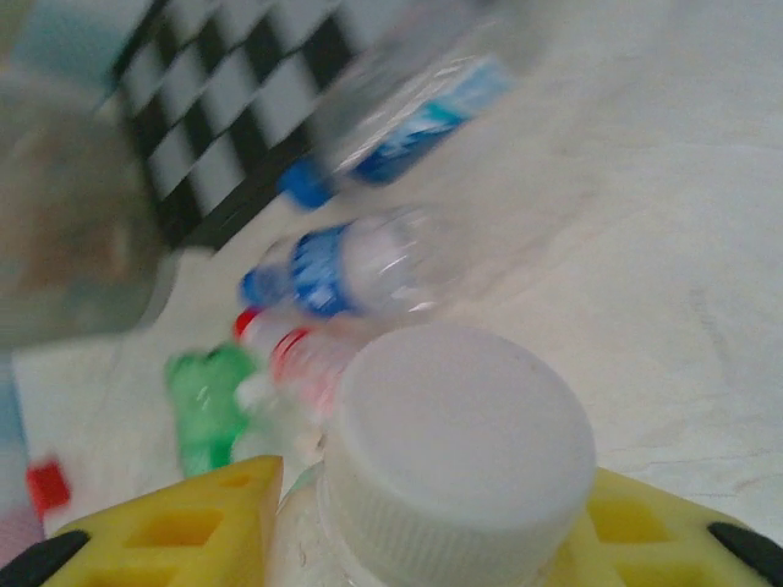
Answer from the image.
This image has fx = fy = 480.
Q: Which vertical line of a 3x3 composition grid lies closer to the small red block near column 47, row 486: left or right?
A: left
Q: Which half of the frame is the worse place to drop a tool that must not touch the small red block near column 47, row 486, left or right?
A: left
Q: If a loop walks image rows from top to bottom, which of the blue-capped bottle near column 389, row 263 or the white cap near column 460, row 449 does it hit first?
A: the blue-capped bottle
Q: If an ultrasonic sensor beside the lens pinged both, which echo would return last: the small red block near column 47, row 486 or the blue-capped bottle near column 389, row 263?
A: the small red block
